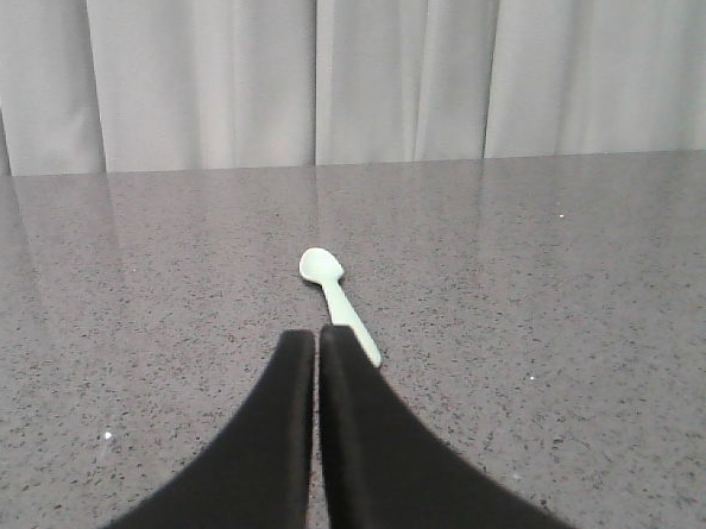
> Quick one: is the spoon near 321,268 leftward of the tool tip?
No.
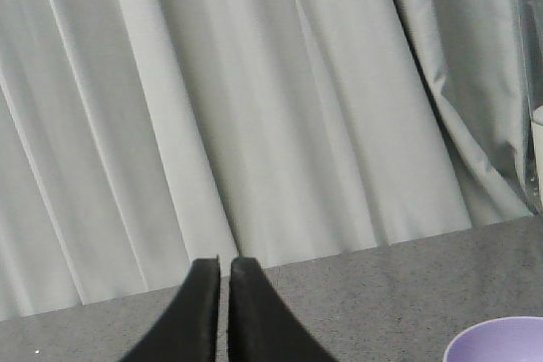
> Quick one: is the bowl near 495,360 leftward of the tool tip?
No.
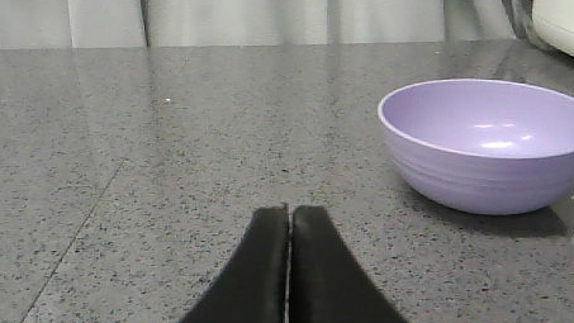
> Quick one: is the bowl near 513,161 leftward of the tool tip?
No.
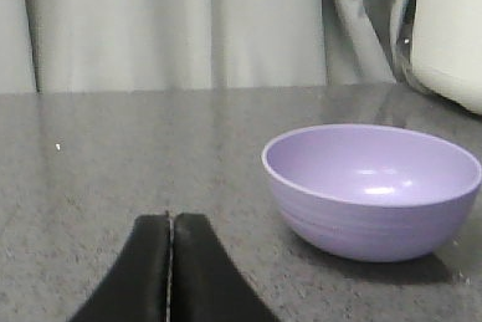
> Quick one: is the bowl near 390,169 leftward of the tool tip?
No.
